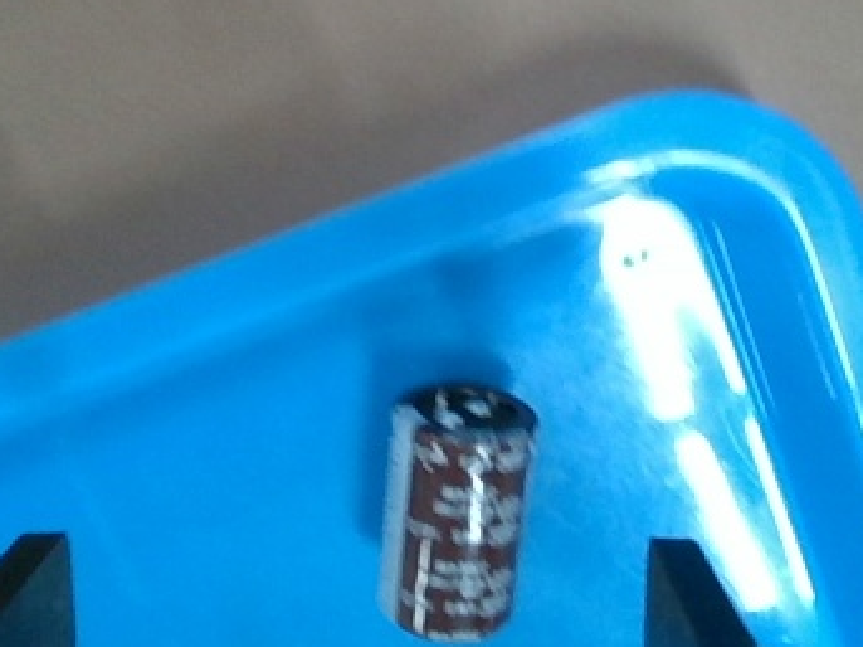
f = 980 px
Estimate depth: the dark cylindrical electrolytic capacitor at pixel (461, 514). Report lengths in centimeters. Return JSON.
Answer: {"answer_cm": 19.4}
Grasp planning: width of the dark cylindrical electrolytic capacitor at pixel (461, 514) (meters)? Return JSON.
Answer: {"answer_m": 0.029}
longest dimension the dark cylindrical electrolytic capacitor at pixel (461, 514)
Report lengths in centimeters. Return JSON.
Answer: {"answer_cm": 5.3}
